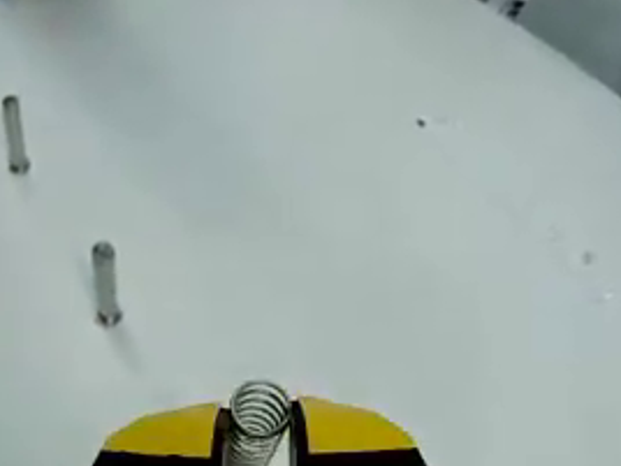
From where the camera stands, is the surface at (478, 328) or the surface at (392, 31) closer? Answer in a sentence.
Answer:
The surface at (478, 328) is nearer.
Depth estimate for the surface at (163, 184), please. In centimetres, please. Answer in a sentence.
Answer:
It's about 33.7 centimetres away.
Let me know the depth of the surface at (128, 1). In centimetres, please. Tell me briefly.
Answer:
Around 53.5 centimetres.
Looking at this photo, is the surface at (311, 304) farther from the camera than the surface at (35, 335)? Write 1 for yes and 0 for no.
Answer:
1
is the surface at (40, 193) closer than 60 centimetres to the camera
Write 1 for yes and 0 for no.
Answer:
1
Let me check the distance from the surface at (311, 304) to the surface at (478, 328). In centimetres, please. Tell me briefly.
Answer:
Around 12.2 centimetres, point to point.
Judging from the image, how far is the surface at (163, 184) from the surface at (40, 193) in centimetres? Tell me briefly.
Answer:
Approximately 8.8 centimetres.
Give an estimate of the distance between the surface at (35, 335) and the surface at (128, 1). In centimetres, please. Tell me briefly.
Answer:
Best guess: 47.0 centimetres.
